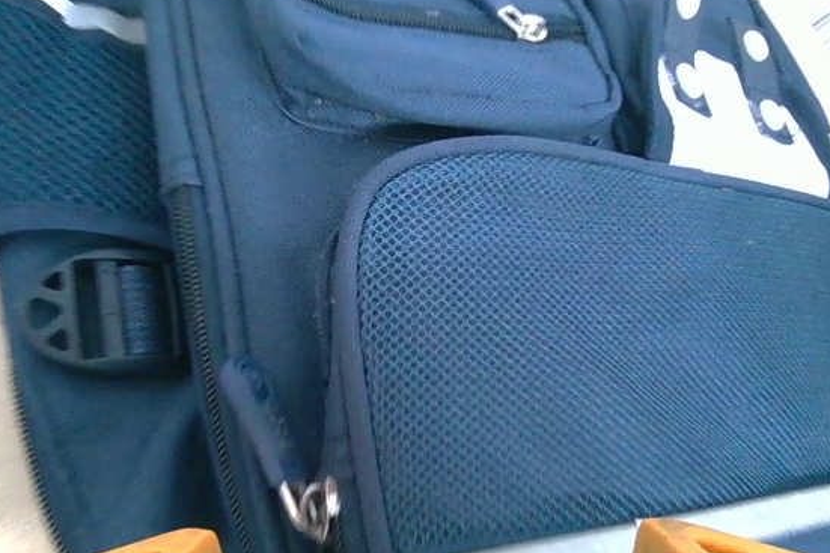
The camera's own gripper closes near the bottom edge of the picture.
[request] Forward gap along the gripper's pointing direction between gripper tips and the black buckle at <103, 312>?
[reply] Approx. 5.6 centimeters.
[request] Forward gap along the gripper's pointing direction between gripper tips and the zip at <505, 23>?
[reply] Approx. 14.2 centimeters.
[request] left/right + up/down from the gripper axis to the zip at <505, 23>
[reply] It's 2.6 centimeters right and 8.0 centimeters up in the gripper's frame.
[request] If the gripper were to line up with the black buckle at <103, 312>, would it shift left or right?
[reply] I'd say left.
